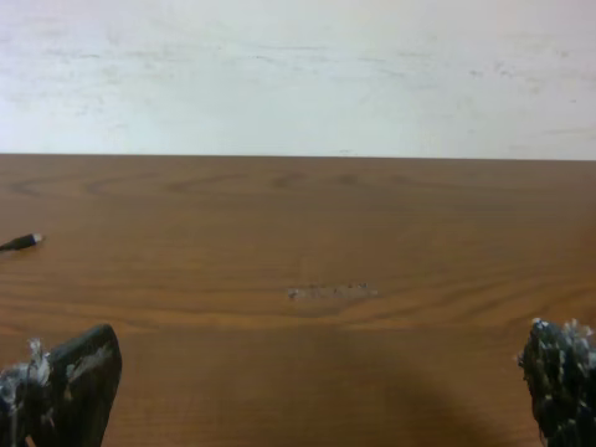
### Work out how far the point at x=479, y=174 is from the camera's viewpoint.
About 55.1 centimetres.

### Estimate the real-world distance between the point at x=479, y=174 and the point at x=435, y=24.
About 20.8 centimetres.

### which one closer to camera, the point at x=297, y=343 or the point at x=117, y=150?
The point at x=297, y=343.

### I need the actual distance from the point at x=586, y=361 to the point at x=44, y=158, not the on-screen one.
About 67.6 centimetres.

